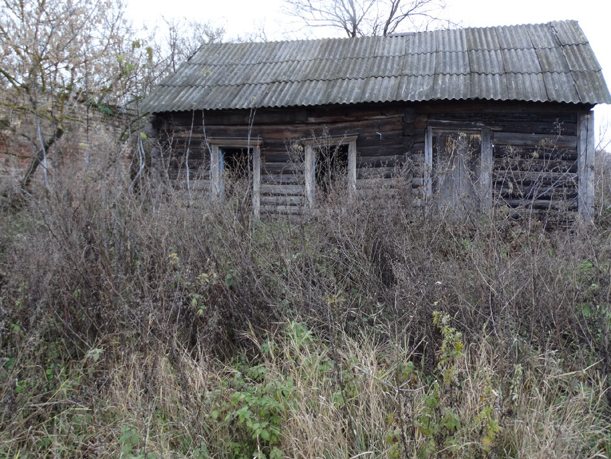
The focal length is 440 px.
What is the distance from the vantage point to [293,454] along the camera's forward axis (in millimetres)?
2469

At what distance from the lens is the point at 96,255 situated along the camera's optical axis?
3964 millimetres

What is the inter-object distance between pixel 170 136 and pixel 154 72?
26.8 ft

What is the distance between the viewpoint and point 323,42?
384 inches

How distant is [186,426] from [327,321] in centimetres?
116

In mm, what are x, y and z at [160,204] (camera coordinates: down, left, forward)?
(-272, 1542, 4811)

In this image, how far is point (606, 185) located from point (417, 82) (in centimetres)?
338

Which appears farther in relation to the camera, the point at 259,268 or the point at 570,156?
the point at 570,156

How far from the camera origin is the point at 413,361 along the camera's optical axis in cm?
315

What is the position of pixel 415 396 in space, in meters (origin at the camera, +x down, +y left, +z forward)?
(0.86, -0.57, 2.25)

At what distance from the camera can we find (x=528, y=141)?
7.11 m

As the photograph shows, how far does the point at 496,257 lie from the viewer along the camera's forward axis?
10.9 ft

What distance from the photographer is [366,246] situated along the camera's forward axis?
166 inches

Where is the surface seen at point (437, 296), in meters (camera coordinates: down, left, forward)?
(0.50, -0.99, 3.23)

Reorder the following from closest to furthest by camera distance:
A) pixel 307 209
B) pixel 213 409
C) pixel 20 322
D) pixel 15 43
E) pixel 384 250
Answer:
pixel 213 409
pixel 20 322
pixel 384 250
pixel 307 209
pixel 15 43

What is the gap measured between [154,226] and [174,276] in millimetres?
792

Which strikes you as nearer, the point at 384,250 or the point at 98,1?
the point at 384,250

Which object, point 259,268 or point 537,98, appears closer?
point 259,268

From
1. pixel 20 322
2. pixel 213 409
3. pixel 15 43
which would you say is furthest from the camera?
pixel 15 43

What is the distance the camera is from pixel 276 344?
3.31 meters

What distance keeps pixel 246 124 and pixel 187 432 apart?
6588 mm

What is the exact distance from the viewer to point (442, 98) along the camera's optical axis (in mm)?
6962

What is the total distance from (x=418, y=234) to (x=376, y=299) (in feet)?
3.72
